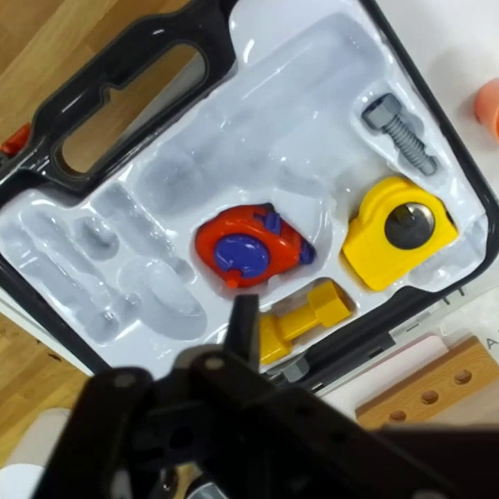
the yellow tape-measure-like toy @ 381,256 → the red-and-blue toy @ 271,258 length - 6.6 centimetres.
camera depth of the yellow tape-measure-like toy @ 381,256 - 29.7 centimetres.
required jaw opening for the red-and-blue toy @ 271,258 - 5.9 centimetres.
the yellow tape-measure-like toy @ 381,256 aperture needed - 6.4 centimetres.
